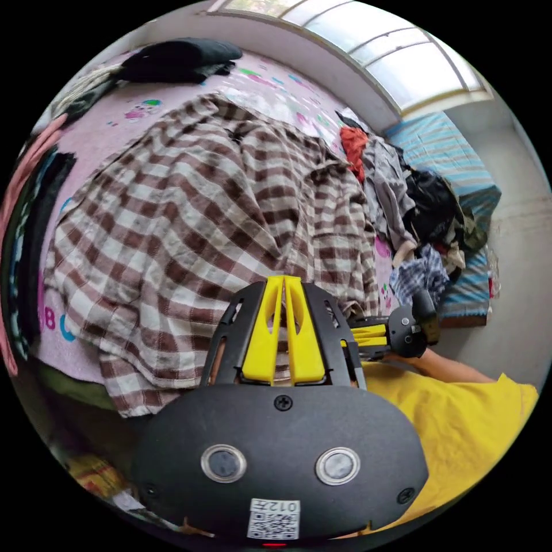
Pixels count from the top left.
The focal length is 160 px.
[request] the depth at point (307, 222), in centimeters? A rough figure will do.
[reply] ~33 centimeters.
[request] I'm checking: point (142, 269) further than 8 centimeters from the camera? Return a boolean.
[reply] True
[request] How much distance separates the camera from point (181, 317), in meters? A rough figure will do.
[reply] ~0.19 meters.
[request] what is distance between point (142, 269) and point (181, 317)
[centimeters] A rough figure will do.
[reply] ~9 centimeters.
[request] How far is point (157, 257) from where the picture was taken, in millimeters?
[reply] ~182 millimeters.
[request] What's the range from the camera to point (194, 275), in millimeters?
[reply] ~212 millimeters.
